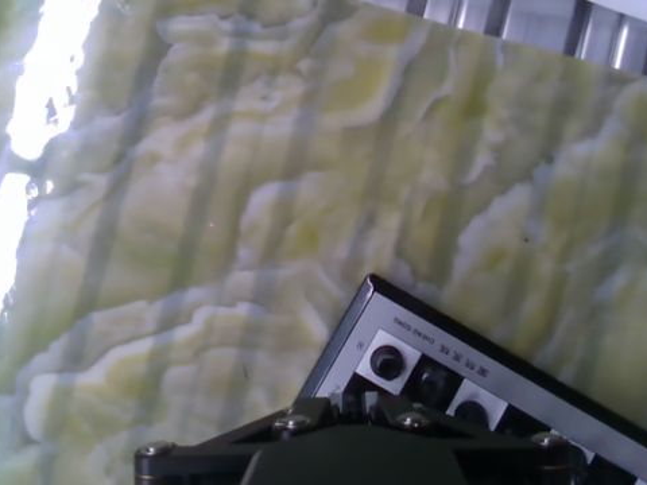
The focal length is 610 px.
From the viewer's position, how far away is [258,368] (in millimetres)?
294

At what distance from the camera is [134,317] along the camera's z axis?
0.299 m

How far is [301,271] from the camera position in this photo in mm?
294

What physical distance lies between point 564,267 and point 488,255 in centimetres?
3.7

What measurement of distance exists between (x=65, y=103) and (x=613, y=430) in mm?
299

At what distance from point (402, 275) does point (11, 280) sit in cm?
18.7

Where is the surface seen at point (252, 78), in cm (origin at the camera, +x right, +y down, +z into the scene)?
(-3.4, -8.0, 29.8)

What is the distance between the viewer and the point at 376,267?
29.3cm

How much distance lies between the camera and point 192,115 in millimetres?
300

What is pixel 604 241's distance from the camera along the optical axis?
0.940ft

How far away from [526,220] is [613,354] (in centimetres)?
7.7

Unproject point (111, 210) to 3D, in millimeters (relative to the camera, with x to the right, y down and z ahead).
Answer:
(-102, -15, 301)

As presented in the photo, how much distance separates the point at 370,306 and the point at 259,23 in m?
0.147

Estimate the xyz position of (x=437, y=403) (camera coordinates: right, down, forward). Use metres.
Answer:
(0.051, 0.072, 0.272)

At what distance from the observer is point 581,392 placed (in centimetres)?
28.5

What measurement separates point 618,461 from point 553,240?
0.104m

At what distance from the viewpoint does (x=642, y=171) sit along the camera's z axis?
0.287 meters

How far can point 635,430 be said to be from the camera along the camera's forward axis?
0.271 m
